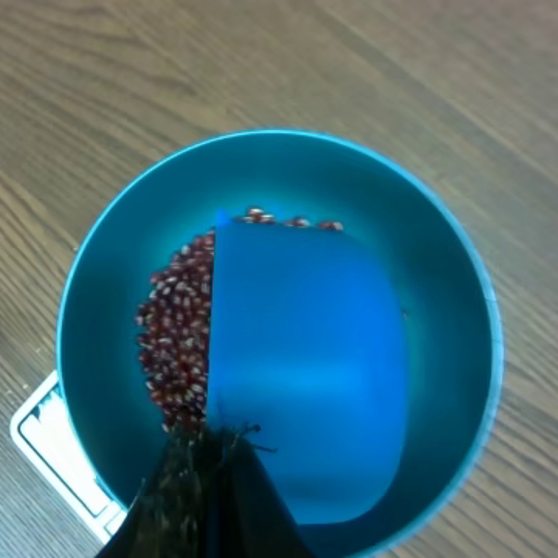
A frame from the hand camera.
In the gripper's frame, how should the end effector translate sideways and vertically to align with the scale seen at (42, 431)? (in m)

Left: 0.101 m, then down: 0.124 m.

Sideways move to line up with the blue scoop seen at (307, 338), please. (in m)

Right: 0.018 m.

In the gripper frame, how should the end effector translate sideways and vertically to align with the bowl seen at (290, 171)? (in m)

Right: 0.029 m, then up: 0.021 m.

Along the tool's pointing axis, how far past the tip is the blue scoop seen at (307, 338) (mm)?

~20 mm.

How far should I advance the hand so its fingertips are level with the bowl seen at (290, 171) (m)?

~0.149 m.

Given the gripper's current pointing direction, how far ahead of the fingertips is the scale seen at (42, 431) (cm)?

~14.6 cm.

